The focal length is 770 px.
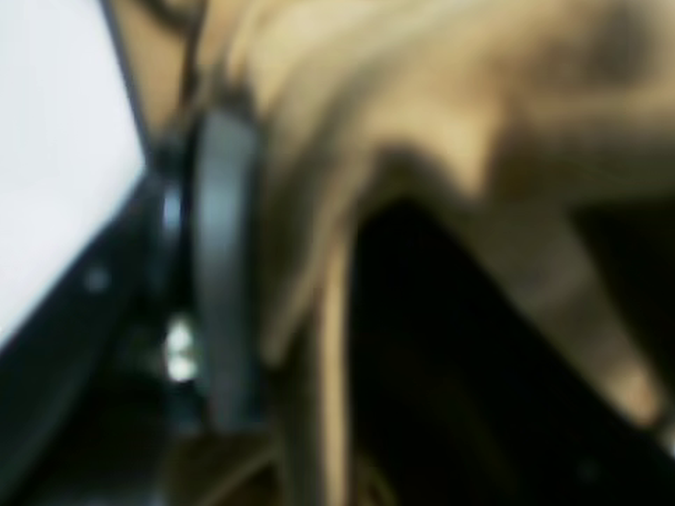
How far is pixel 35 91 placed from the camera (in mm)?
216

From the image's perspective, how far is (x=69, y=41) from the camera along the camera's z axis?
213 mm

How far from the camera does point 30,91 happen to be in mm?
216

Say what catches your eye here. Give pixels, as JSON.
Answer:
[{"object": "T-shirt", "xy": [630, 56]}]

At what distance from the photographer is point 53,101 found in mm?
216

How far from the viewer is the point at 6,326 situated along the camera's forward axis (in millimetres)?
224

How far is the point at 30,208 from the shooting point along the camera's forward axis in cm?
22.0
